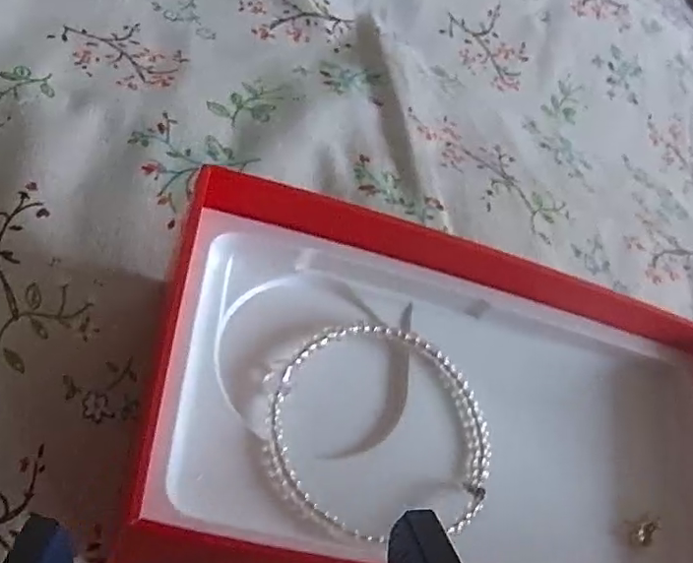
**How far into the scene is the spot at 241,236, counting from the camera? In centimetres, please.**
19

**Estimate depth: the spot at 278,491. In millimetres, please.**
162

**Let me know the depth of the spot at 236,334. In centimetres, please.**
18

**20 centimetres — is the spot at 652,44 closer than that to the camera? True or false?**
False

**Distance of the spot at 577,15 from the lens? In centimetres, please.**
42

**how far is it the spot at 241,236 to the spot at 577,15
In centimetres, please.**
33

